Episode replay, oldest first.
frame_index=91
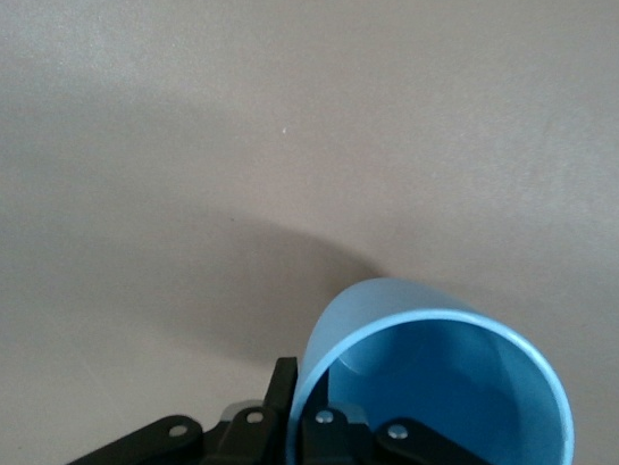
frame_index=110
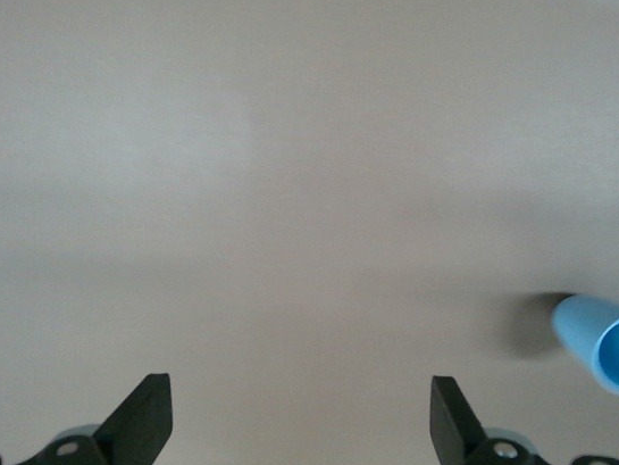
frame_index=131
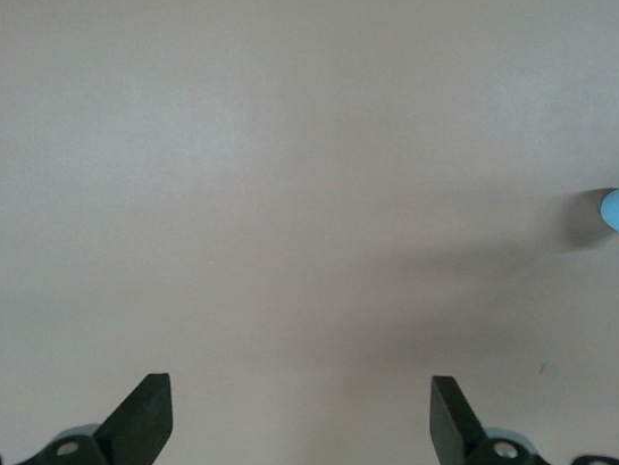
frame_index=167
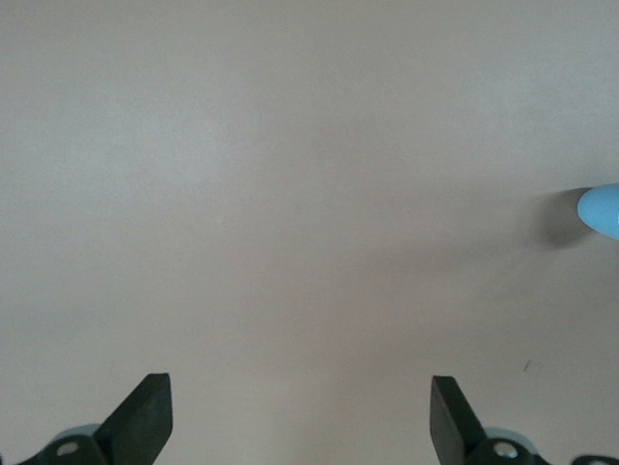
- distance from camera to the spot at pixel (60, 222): 0.606 metres
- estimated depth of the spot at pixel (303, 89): 0.579 metres
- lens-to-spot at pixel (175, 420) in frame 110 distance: 0.532 metres
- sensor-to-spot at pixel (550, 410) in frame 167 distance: 0.641 metres
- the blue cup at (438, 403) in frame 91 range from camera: 0.192 metres
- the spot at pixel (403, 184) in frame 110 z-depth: 0.480 metres
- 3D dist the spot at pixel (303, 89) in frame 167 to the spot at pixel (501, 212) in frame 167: 0.318 metres
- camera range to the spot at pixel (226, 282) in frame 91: 0.232 metres
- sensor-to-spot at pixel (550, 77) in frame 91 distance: 0.207 metres
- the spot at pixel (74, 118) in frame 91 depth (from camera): 0.220 metres
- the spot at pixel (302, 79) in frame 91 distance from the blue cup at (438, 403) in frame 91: 0.163 metres
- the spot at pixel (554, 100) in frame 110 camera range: 0.458 metres
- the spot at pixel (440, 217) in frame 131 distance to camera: 0.592 metres
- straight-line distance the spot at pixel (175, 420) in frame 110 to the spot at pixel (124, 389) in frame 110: 0.071 metres
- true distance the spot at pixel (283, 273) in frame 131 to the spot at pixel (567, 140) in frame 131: 0.422 metres
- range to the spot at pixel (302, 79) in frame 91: 0.212 metres
